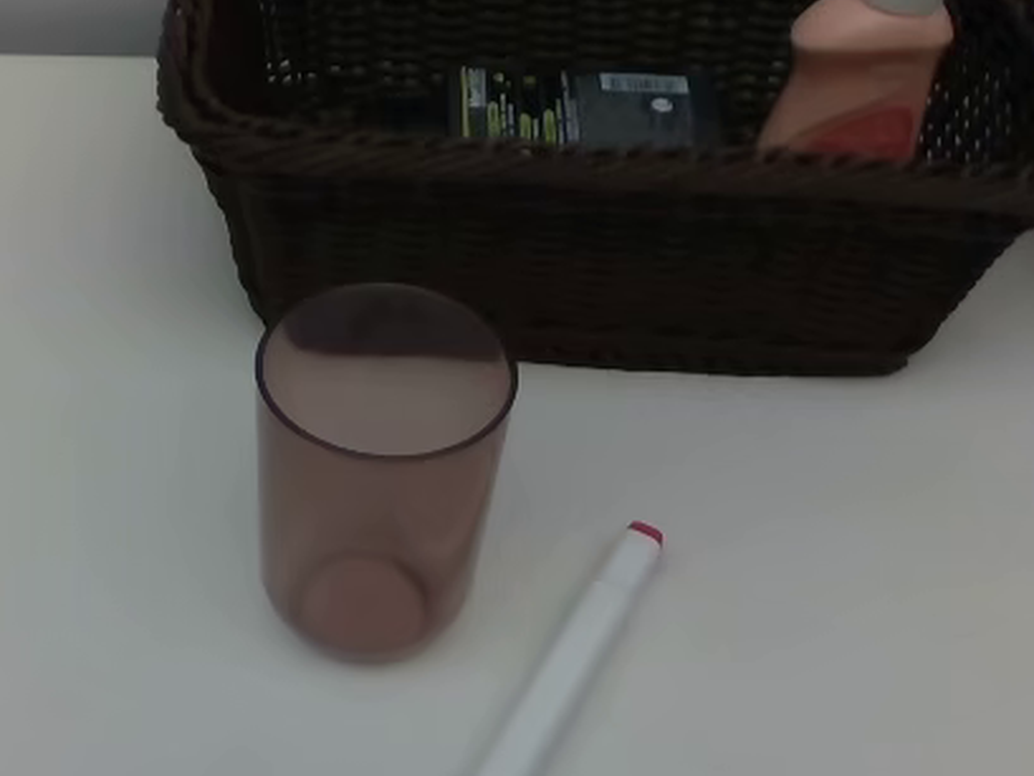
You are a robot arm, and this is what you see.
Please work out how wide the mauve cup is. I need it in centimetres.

6.4

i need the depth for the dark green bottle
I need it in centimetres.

56.2

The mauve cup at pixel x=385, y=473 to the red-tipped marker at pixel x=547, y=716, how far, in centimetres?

9.6

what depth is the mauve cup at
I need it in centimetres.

38.4

